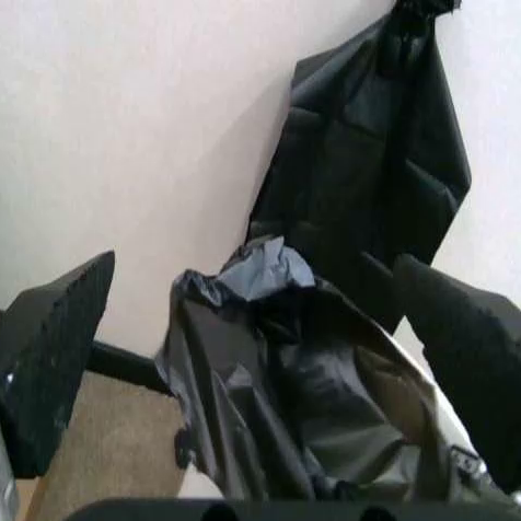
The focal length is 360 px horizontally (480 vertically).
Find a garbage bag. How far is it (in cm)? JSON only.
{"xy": [366, 185], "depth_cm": 51.1}
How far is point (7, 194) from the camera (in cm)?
51.2
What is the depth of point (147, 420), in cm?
60.9
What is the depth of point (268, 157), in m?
0.521
